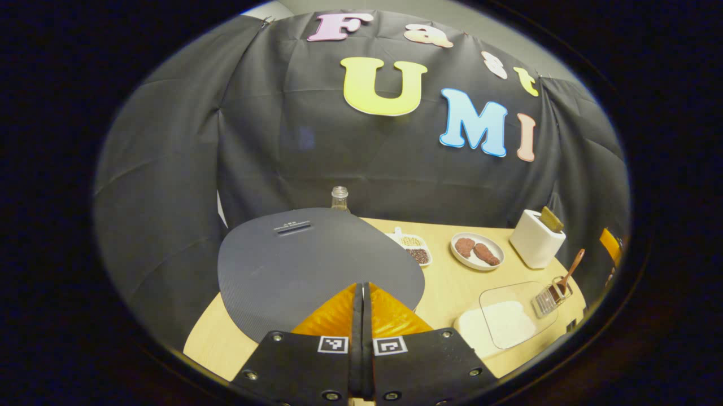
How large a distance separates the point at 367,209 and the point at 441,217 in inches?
14.40

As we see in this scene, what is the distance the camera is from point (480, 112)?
0.581 m

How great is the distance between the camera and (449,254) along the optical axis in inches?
21.53

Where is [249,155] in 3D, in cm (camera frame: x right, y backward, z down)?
(-48.0, -62.7, -24.7)

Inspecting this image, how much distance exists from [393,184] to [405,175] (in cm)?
6.6

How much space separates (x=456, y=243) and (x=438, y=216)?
25.8 cm

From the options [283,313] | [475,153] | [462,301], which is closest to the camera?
[283,313]

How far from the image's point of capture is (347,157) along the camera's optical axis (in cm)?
68.4

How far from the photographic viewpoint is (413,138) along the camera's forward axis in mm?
655

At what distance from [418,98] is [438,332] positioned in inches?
31.28

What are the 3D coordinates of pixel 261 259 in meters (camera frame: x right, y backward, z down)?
(-0.129, -0.195, 0.076)

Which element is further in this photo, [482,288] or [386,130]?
[386,130]

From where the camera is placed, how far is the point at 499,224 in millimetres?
840

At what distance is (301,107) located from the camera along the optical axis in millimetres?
586

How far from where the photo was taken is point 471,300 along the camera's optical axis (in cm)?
35.5

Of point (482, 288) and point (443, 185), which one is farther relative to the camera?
point (443, 185)

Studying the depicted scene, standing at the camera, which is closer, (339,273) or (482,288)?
(339,273)

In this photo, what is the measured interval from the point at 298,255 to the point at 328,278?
0.186 ft

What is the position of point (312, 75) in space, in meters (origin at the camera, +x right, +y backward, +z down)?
(-0.206, -0.531, -0.613)

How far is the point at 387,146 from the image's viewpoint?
671 millimetres

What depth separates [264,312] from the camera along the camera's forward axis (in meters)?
0.129

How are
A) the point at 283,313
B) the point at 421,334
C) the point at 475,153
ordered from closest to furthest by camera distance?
the point at 421,334 < the point at 283,313 < the point at 475,153

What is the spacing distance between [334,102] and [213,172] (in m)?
0.588
